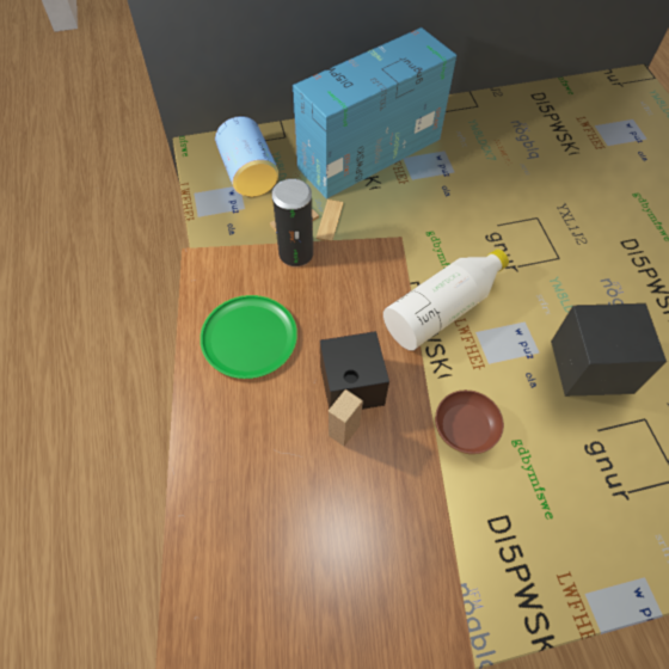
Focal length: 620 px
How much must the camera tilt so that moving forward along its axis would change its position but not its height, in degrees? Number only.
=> 59
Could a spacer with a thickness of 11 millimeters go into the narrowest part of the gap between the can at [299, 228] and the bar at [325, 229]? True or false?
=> true
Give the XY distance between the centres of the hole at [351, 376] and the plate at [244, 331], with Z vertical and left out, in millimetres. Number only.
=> 167
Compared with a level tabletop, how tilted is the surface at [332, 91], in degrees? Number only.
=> 0
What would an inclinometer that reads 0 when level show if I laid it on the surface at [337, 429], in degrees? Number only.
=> 90
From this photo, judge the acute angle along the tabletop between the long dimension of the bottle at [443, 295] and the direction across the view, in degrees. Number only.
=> 38
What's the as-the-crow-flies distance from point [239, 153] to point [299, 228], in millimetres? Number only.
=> 191
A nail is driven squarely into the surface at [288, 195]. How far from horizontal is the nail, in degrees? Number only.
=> 90
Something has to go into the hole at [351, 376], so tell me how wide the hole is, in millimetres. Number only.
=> 19
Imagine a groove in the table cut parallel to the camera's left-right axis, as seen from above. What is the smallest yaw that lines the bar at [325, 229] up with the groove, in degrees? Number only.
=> 78
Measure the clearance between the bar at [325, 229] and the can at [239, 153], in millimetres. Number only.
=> 85
